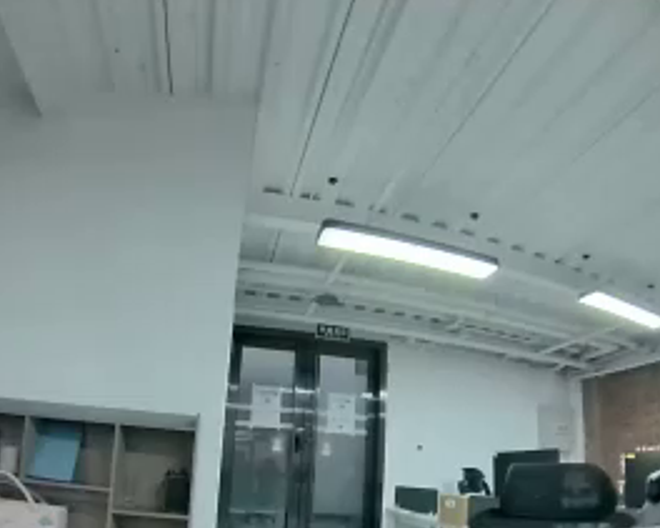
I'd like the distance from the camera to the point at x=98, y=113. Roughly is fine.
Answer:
Around 68 inches.
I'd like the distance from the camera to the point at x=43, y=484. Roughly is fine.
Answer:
Around 32 inches.
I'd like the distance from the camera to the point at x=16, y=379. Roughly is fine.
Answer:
Around 41 inches.
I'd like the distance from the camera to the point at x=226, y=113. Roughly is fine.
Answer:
Around 75 inches.
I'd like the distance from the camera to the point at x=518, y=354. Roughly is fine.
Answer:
Around 177 inches.
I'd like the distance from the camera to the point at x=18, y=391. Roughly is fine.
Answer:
Around 40 inches.
